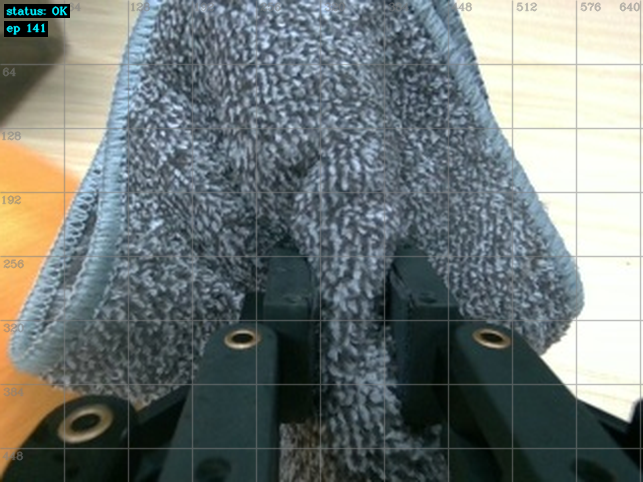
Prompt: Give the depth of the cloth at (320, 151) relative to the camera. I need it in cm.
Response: 9.0

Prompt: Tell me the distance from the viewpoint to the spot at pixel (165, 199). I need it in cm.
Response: 9.2

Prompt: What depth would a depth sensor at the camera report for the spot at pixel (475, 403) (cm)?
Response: 6.3

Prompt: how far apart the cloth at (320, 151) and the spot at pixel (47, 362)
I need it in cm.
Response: 7.4

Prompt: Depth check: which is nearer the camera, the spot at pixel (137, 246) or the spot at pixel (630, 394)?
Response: spot at pixel (137, 246)

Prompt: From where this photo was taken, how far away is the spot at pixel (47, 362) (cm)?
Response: 9.1

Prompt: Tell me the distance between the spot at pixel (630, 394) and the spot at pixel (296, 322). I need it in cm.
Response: 16.2

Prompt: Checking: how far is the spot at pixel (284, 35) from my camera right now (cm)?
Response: 9.2

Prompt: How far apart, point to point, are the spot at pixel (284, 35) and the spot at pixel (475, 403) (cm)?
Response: 7.9

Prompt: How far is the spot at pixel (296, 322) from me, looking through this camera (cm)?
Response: 7.4

